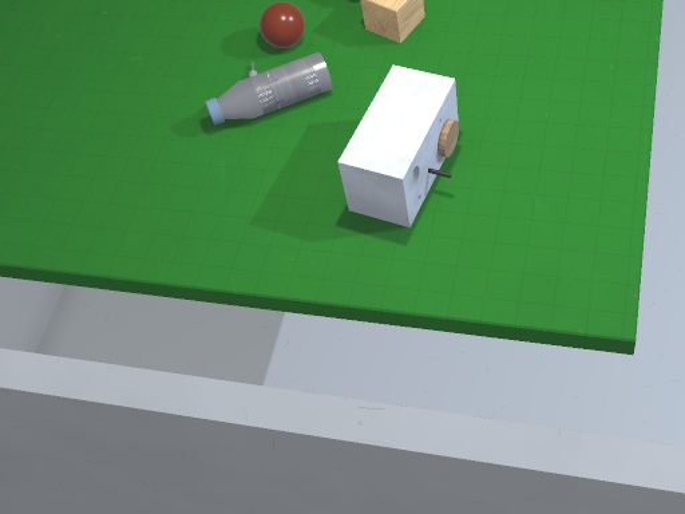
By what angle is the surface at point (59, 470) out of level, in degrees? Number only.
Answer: 90
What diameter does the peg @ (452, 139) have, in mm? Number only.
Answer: 42
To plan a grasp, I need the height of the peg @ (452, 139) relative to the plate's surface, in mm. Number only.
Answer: 9
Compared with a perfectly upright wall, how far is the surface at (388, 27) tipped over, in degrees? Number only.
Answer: 0
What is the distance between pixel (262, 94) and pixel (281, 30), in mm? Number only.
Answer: 105
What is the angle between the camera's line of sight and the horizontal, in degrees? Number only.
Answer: 54
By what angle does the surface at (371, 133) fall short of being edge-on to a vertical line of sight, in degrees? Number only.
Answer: 90
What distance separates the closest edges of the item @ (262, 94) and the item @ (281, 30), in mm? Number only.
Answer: 45
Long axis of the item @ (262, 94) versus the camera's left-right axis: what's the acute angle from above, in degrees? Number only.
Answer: 20
